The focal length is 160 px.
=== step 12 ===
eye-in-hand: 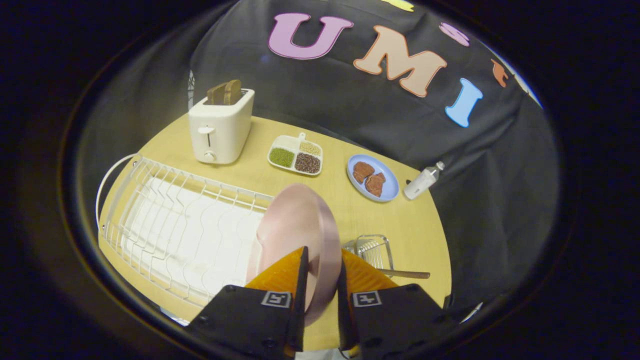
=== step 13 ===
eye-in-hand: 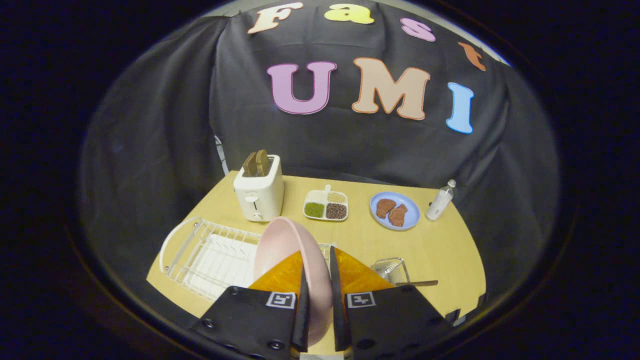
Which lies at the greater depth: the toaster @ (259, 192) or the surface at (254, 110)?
That would be the surface at (254, 110).
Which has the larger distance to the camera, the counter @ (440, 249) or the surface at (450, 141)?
The surface at (450, 141) is deeper.
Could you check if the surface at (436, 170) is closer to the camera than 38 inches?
yes
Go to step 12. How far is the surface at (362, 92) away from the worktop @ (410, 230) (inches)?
Roughly 25 inches.
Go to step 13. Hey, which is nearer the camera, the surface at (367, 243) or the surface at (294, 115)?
The surface at (367, 243), it seems.
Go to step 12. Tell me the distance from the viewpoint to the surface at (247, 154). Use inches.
It's about 16 inches away.
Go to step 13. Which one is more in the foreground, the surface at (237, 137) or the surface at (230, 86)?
The closer one is the surface at (230, 86).
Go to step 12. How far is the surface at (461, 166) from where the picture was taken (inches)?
The surface at (461, 166) sits about 27 inches away.
